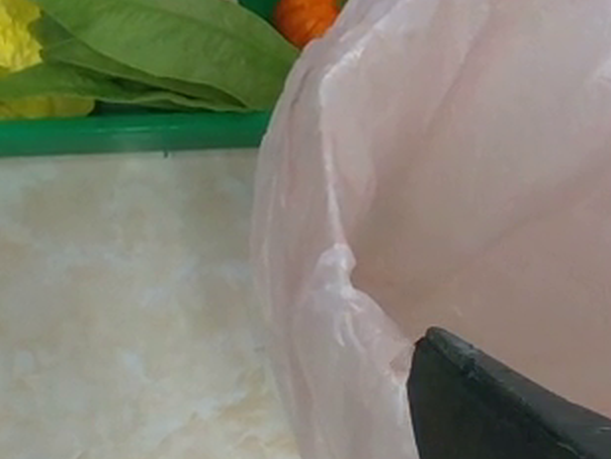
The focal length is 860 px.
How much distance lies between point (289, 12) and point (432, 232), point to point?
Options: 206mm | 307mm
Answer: 206mm
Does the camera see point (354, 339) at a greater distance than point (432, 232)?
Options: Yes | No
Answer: No
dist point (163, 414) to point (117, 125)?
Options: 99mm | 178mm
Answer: 178mm
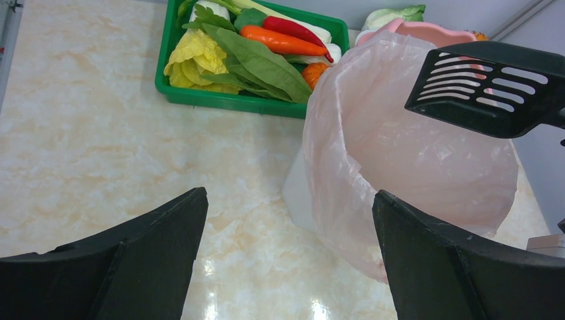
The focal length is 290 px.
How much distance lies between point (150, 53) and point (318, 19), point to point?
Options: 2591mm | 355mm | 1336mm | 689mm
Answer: 355mm
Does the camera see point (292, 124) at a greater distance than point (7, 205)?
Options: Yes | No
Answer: Yes
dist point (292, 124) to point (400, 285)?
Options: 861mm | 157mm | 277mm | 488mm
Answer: 488mm
